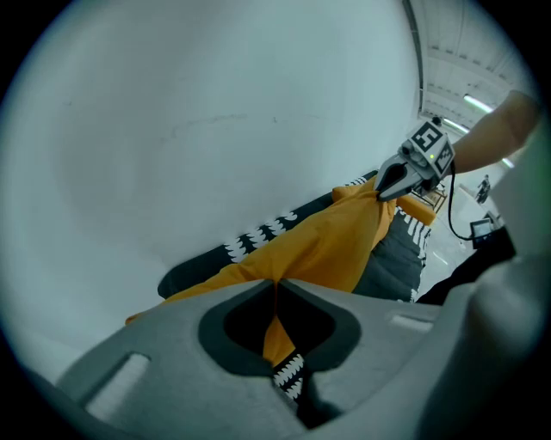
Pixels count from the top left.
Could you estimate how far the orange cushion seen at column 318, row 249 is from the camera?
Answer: The orange cushion seen at column 318, row 249 sits about 14.0 centimetres away.
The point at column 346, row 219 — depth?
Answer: 16.9 centimetres, roughly.
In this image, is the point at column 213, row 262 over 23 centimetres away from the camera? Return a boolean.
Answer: True
